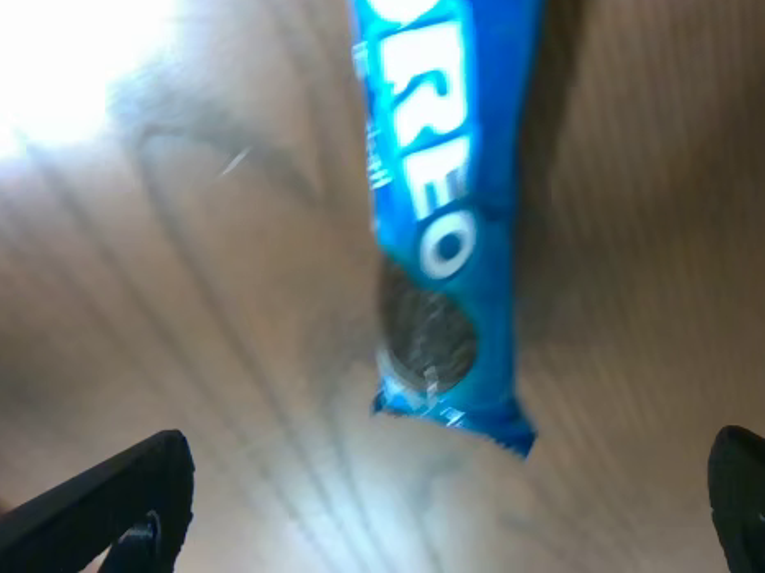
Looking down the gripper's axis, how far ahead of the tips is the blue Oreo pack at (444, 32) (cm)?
Around 4.1 centimeters
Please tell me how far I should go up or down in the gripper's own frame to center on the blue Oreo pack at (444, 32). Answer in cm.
Up: 7.1 centimeters
